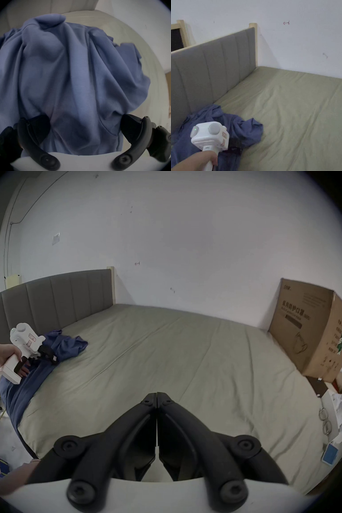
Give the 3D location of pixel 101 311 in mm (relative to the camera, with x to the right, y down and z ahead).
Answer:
(-569, -254, 924)

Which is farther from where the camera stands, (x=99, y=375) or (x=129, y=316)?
(x=129, y=316)

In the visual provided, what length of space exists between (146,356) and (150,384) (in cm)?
14.1

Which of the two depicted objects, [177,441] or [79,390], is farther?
[79,390]

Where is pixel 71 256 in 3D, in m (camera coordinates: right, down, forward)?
(-1.195, -1.073, 0.984)

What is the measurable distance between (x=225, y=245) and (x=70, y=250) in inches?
67.62

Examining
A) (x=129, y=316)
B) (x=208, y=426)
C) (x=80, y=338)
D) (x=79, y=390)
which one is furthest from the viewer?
(x=129, y=316)

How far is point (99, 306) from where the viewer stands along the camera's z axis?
93.8 cm

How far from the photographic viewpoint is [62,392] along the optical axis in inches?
10.55

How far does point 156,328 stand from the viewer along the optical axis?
0.704m

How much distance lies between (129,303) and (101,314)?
1.165 ft

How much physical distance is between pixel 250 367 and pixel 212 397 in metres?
0.267

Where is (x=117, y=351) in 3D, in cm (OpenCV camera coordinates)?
(-21.8, 3.9, 48.6)

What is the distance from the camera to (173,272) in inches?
36.97

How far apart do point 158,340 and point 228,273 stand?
78.2 centimetres

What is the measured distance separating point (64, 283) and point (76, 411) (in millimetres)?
766

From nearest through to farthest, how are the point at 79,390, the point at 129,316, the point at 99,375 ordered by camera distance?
the point at 79,390
the point at 99,375
the point at 129,316

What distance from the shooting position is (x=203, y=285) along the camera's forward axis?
943mm

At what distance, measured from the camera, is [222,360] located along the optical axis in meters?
0.504

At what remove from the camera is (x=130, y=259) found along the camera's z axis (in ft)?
3.083

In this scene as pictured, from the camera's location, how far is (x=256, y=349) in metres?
0.620

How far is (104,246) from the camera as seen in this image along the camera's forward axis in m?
0.895

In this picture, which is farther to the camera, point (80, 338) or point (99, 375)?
point (80, 338)
